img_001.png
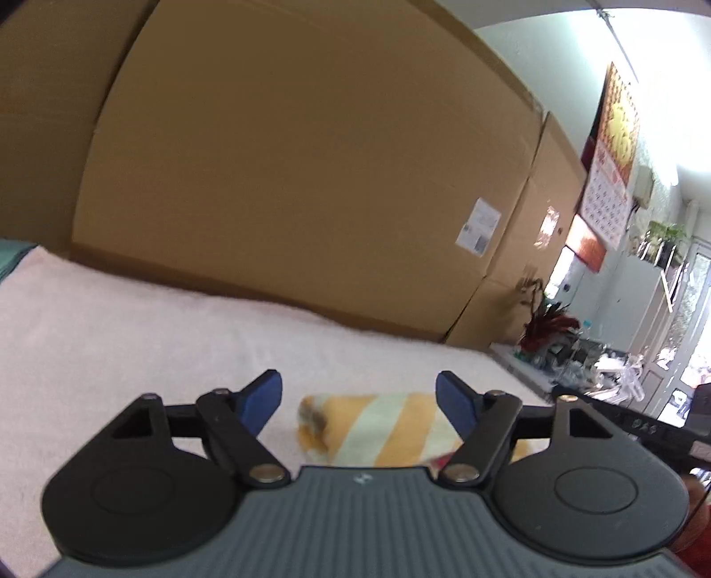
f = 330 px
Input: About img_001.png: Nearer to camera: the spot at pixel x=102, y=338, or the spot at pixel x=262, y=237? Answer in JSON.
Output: {"answer": "spot at pixel x=102, y=338"}
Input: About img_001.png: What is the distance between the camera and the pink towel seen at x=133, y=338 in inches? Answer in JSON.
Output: {"answer_in": 9.0}
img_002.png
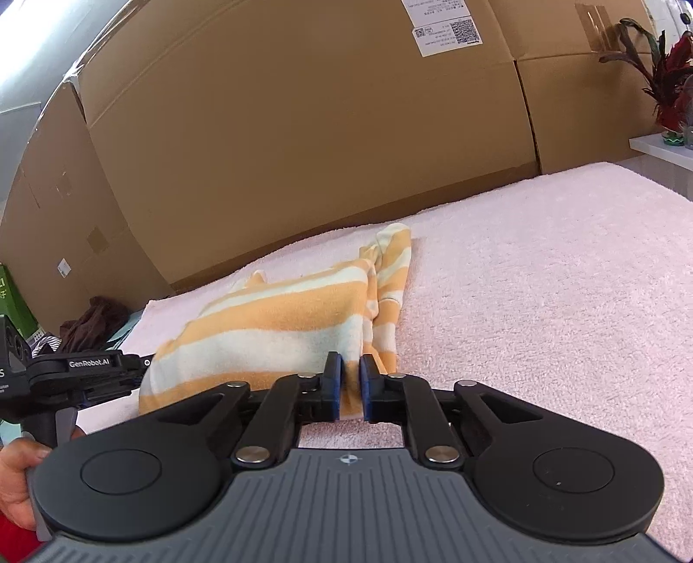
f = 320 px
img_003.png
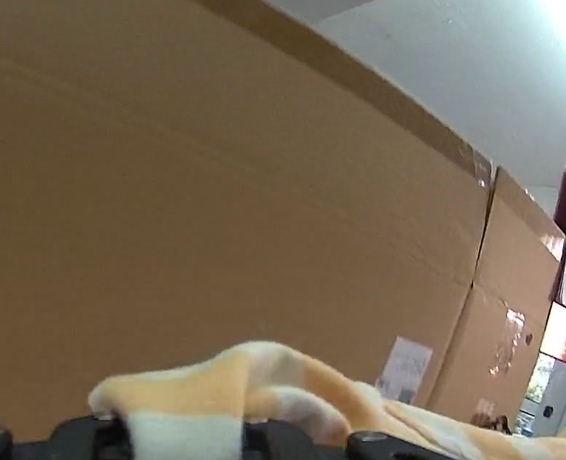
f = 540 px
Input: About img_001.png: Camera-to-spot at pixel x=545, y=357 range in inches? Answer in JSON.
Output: {"answer_in": 26.4}
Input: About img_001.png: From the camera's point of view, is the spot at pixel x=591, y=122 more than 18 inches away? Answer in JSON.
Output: {"answer": true}
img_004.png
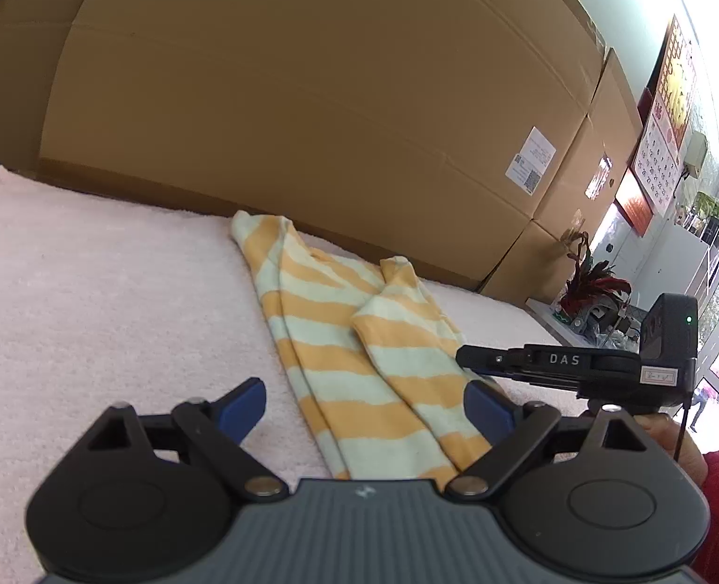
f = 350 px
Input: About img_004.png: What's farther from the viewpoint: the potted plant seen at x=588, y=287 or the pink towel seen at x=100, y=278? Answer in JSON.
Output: {"answer": "potted plant"}
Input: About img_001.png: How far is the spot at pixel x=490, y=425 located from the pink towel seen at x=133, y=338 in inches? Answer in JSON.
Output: {"answer_in": 10.8}
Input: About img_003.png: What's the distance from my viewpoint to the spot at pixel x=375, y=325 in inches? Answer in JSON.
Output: {"answer_in": 23.6}
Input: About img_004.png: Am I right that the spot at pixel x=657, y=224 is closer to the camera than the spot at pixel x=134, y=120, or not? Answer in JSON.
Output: {"answer": false}
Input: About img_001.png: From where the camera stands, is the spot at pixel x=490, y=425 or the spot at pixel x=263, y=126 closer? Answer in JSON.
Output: {"answer": "spot at pixel x=490, y=425"}
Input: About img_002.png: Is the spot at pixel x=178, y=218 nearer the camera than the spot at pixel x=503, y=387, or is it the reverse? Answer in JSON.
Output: {"answer": "spot at pixel x=503, y=387"}
